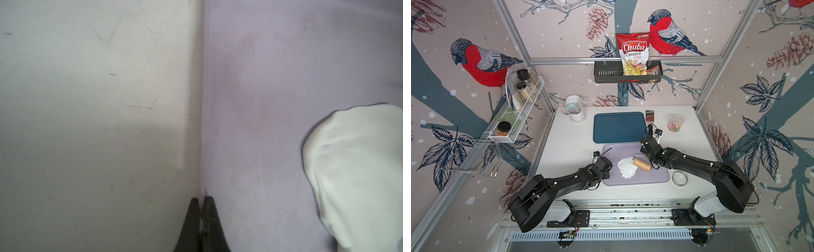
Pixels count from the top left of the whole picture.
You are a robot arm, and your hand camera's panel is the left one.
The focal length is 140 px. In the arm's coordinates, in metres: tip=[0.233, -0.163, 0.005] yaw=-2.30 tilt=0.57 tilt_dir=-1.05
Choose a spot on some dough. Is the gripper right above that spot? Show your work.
Dough: pixel (358, 170)
Going straight down, the gripper lands at: (198, 202)
Error right in the image ~ 0.130 m
Error up in the image ~ 0.015 m
Image right, in the arm's axes = (cos(yaw), sin(yaw)) = (cos(-2.30), sin(-2.30)) = (-0.666, -0.746)
Image up, in the arm's axes = (-sin(yaw), cos(yaw)) = (0.746, -0.666)
Move = error right * image right + error up * image up = 0.130 * (-0.666, -0.746) + 0.015 * (0.746, -0.666) = (-0.075, -0.107) m
Target = tip + move = (0.233, -0.163) + (-0.075, -0.107) = (0.158, -0.270) m
Length of the move = sqrt((-0.075)**2 + (-0.107)**2) = 0.131 m
Lined up (within 0.02 m)? 0.131 >= 0.02, so no
